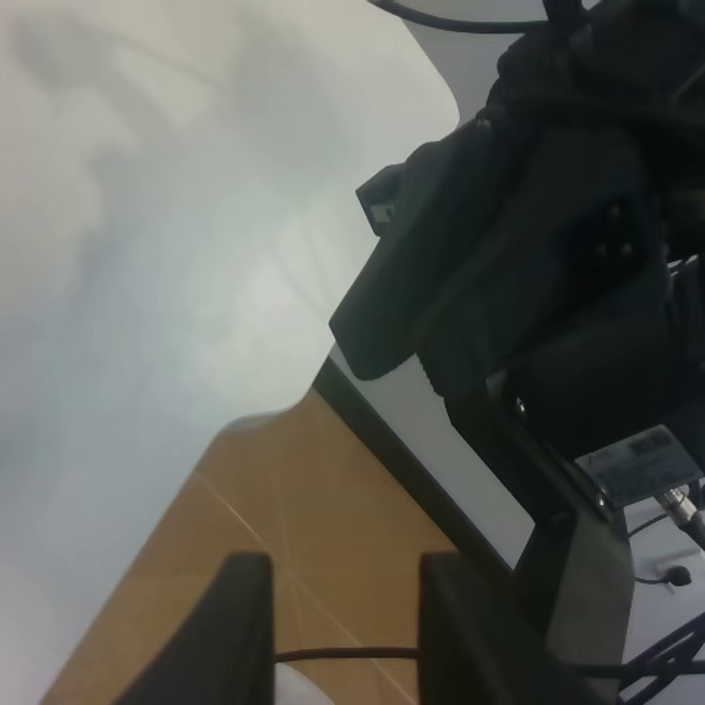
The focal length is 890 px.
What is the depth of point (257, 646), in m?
0.098
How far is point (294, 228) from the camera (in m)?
0.427
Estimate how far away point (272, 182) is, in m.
0.431
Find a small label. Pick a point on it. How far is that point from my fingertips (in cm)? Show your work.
Where the fingertips would meet: at (355, 575), depth ≈ 12.4 cm
Small label: at (639, 460), depth ≈ 44.3 cm
Forward = object depth − fingertip depth = 44.3 − 12.4 = 31.9 cm
Right of the fingertips ≈ 14.9 cm
Down from the fingertips ≈ 2.0 cm
Total distance = √(forward² + right² + down²) = √(31.9² + 14.9² + 2.0²) = 35.3 cm
